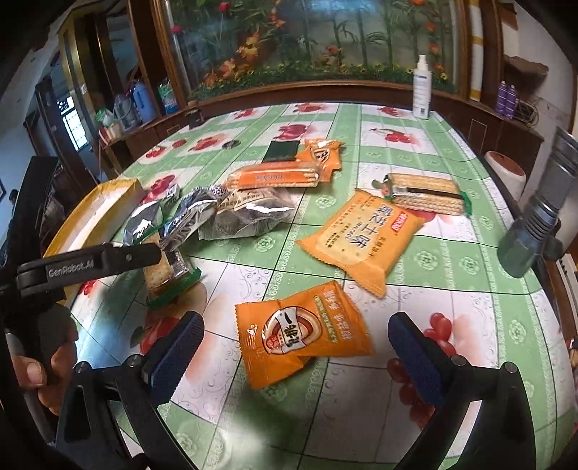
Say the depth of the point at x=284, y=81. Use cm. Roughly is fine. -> About 103 centimetres.
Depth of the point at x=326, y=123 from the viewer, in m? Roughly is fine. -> About 0.41 metres.
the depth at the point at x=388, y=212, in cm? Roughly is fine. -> About 19 centimetres.
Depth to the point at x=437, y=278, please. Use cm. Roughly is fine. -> About 16 centimetres.
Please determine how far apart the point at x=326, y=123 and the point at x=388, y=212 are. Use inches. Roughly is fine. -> About 13 inches.
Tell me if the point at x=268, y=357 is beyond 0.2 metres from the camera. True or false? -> False.
